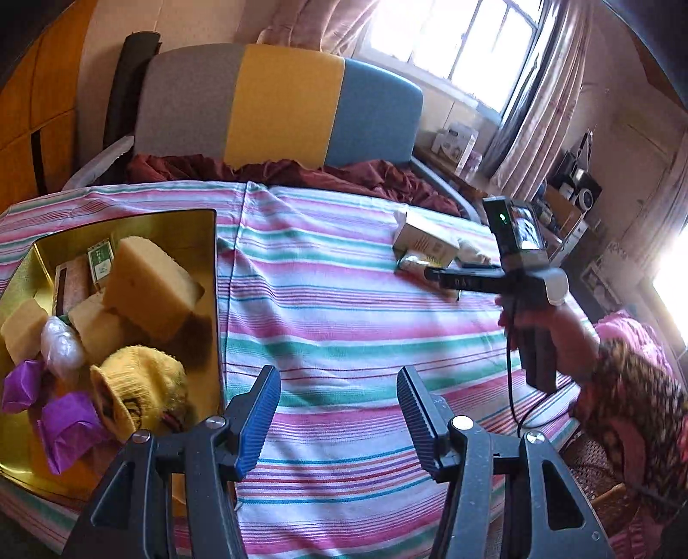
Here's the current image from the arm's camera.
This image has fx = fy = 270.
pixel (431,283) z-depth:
0.366 m
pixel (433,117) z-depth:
1.154 m
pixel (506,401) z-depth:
0.244 m
